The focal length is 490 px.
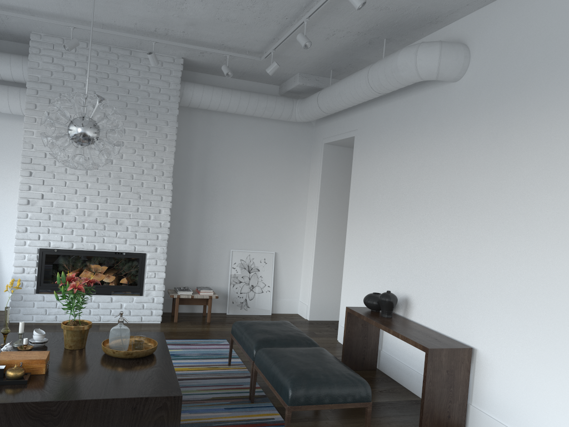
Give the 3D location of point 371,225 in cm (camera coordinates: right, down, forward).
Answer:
(94, 13, 530)

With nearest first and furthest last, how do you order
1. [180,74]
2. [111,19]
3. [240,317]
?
1. [111,19]
2. [180,74]
3. [240,317]

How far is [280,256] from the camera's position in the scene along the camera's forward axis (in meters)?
7.05

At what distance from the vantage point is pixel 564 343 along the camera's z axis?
9.67 ft

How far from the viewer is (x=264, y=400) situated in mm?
3874

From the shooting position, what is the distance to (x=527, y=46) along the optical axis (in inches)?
134

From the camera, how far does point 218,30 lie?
490 cm

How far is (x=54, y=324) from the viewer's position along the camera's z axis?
553cm

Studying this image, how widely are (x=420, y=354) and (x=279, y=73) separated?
3.82 metres

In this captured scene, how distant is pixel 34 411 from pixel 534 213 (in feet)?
10.5

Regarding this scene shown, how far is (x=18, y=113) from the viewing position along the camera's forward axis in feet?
18.4

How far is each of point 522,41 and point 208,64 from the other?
3813mm

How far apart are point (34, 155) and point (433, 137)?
4.24 metres

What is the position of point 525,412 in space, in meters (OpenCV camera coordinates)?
(1.56, 1.29, 3.18)

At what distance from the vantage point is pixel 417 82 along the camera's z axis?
4223mm

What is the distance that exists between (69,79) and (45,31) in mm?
538

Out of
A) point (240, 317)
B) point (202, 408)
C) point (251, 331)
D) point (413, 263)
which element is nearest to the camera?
point (202, 408)

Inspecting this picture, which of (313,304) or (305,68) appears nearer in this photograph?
(305,68)

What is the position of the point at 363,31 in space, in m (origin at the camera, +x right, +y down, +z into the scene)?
(0.74, -1.70, 4.59)

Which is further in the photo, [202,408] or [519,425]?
[202,408]

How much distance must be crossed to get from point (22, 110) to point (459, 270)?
491 centimetres

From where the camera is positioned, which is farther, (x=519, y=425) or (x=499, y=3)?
(x=499, y=3)

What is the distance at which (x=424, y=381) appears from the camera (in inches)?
139
